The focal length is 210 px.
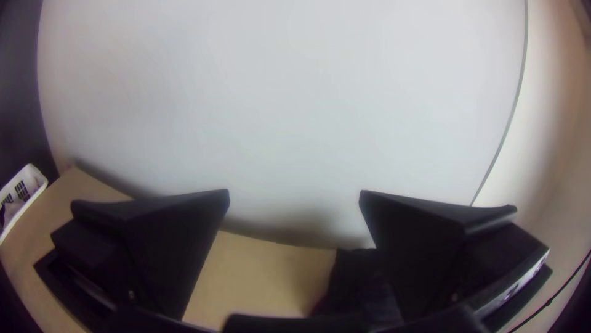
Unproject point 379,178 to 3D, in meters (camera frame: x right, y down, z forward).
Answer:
(0.216, 0.096, 0.514)

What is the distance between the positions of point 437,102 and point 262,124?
0.418 meters

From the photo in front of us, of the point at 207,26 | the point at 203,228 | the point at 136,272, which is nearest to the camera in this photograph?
the point at 136,272

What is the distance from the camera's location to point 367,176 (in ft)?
1.685

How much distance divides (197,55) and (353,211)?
0.575 m

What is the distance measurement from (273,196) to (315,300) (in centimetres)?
30.0

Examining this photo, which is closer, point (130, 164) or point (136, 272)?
point (136, 272)

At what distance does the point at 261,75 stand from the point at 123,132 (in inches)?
20.26

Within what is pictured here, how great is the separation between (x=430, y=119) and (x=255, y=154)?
43.8cm

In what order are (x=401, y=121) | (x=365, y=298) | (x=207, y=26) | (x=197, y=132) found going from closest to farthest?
1. (x=365, y=298)
2. (x=207, y=26)
3. (x=401, y=121)
4. (x=197, y=132)

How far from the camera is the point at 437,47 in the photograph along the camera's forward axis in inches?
14.21

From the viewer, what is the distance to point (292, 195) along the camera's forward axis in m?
0.556

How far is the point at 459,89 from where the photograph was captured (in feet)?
1.291

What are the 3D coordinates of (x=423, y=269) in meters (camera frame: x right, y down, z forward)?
(0.043, 0.043, 0.052)

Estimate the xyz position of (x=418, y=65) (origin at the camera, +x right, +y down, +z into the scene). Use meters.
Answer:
(0.267, -0.167, 0.385)

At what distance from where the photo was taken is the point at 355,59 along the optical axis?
397mm

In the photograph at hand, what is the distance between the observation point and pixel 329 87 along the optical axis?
428 mm

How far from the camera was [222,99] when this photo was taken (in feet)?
1.494

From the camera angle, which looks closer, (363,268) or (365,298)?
(365,298)

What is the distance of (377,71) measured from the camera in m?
0.403

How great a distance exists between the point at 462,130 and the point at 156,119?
2.731 ft

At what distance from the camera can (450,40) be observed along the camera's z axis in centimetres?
34.7

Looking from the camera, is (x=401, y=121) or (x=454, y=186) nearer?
(x=401, y=121)
